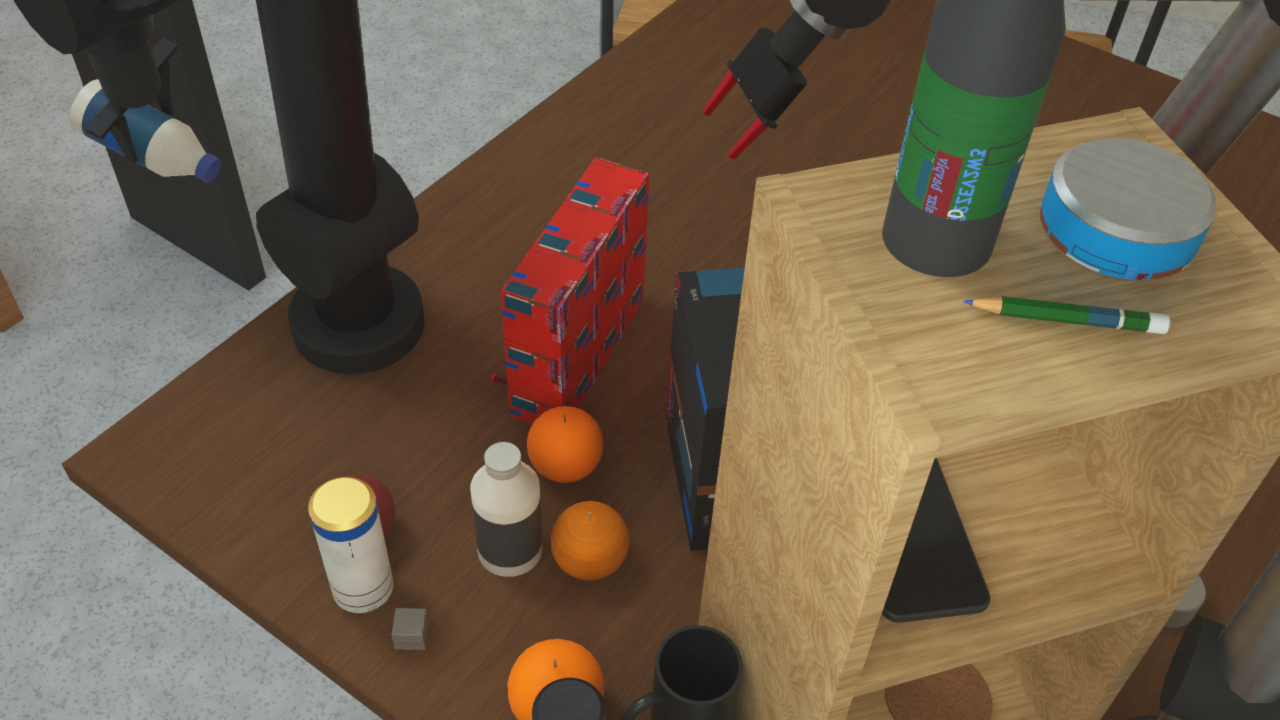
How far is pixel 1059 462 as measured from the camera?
887 millimetres

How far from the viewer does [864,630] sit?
2.321 feet

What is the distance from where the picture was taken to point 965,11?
0.555 metres

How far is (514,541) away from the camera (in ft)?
3.508

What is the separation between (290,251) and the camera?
116.9 centimetres

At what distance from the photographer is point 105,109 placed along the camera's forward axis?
125.6 centimetres

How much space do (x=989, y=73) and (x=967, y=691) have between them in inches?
24.70

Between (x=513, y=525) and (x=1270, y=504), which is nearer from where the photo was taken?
(x=513, y=525)

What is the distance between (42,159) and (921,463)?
2.597m

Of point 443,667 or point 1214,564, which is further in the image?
point 1214,564

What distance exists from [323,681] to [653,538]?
37.99 inches

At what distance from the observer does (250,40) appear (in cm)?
302.4

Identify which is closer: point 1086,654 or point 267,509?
point 1086,654

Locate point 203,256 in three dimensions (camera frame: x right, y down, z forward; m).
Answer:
(-0.871, -0.207, 2.478)

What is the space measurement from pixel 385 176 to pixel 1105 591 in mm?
732

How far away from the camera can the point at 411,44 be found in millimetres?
3034

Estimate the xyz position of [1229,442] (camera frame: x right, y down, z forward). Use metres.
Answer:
(0.345, 0.048, 0.726)
